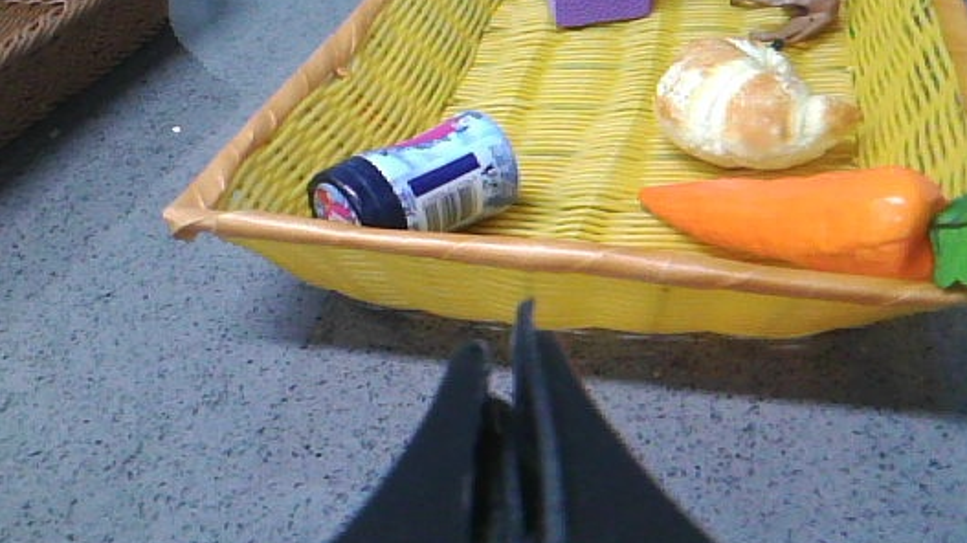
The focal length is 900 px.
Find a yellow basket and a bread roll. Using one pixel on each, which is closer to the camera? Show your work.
Yellow basket: at (450, 35), depth ~ 54.3 cm
Bread roll: at (736, 105), depth ~ 40.4 cm
Comparison: 40.4 < 54.3
Closer: bread roll
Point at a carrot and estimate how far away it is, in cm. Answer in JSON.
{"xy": [857, 221], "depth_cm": 29.3}
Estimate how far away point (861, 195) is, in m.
0.30
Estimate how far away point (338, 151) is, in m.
0.42
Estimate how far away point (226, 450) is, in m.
0.32
